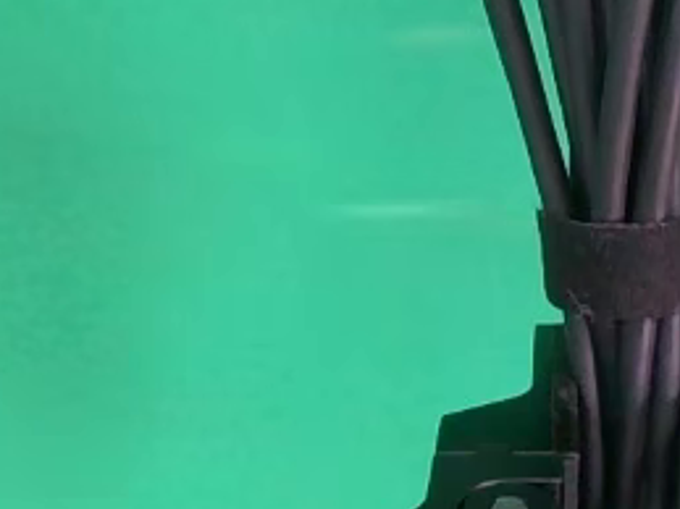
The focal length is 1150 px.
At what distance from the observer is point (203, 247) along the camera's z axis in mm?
307

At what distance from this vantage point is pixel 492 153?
271mm

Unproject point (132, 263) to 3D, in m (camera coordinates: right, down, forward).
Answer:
(-0.052, 0.003, 0.316)

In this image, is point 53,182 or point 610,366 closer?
point 610,366

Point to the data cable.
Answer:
(631, 95)

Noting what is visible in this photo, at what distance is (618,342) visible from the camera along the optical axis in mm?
133

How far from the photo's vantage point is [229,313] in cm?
31.0

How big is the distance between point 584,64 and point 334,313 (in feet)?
0.584

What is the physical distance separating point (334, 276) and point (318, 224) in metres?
0.014

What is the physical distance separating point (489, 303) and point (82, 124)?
0.113m

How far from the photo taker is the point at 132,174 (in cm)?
30.8

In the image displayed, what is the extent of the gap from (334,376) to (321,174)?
0.054 metres

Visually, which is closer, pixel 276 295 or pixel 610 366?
pixel 610 366

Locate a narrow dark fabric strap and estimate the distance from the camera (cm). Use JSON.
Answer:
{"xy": [652, 258], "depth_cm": 12.7}

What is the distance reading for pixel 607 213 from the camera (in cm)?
12.9

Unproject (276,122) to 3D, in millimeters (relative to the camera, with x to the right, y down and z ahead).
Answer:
(-14, -32, 290)

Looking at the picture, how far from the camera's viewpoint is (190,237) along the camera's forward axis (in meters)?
0.308

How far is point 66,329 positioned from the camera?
330mm
